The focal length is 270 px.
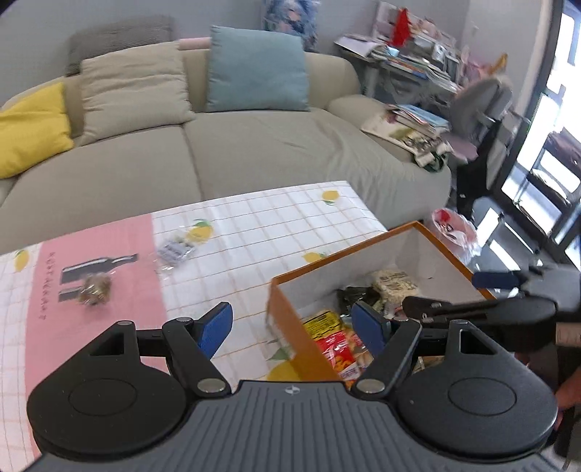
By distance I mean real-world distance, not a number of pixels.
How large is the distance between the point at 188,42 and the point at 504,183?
2390 mm

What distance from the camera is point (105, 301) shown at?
0.364 m

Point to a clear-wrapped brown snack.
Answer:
[95,289]

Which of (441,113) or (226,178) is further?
(441,113)

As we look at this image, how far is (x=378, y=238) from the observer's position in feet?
1.307

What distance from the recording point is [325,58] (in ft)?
3.906

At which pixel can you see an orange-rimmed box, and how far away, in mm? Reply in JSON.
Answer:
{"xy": [363, 251], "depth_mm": 397}

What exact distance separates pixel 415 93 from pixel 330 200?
3.521 feet

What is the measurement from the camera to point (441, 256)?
1.359 ft

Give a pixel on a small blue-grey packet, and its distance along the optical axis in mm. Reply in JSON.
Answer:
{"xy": [174, 251], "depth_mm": 452}

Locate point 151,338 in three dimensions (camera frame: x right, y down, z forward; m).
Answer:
(-0.051, 0.035, 0.085)

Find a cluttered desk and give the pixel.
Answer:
(410, 55)

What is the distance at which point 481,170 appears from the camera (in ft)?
3.393

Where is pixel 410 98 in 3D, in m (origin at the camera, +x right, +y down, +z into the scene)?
(0.648, -0.792, 1.246)

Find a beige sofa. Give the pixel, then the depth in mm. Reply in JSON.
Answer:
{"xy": [225, 145], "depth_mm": 770}

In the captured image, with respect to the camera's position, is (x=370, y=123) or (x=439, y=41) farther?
(x=439, y=41)

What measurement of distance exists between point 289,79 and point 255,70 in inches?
5.99

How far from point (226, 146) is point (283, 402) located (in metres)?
0.809

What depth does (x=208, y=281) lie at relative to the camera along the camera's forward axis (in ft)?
1.417

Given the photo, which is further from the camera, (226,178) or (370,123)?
(370,123)

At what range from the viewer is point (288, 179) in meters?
0.698

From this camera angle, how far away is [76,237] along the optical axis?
17.57 inches
